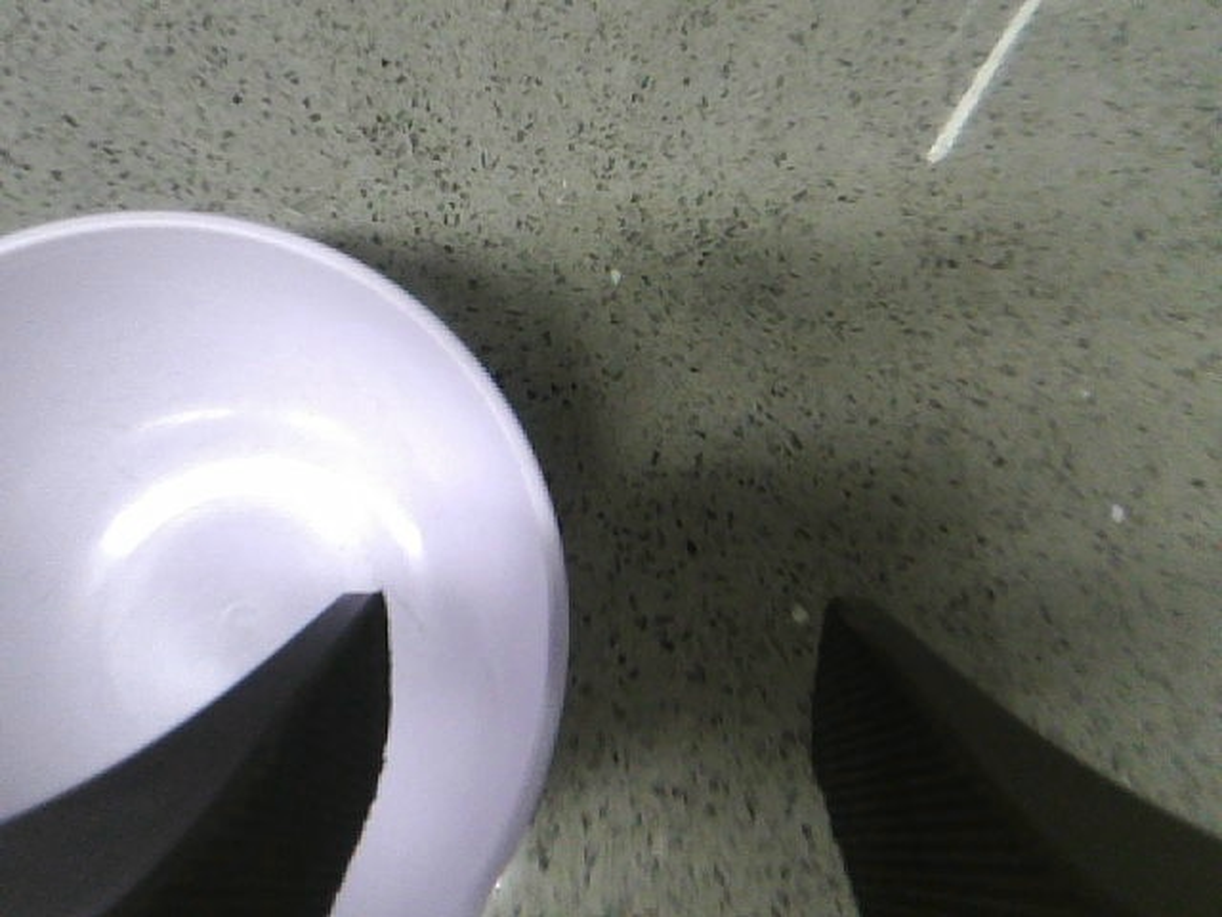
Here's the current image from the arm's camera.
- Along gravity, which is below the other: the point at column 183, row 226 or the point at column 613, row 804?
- The point at column 613, row 804 is lower.
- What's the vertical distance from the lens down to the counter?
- It's 21.0 cm up.
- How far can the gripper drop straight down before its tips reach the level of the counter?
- The tips are 8.6 cm up.
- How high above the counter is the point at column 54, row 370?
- It's 3.7 cm up.
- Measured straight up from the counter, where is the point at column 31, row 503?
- Its height is 2.2 cm.
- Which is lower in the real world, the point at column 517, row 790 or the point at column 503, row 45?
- The point at column 503, row 45 is lower.
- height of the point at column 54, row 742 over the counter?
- Its height is 1.6 cm.
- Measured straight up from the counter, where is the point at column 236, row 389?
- Its height is 2.3 cm.
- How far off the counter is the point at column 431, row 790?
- It's 2.7 cm up.
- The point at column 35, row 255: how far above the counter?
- Its height is 5.3 cm.
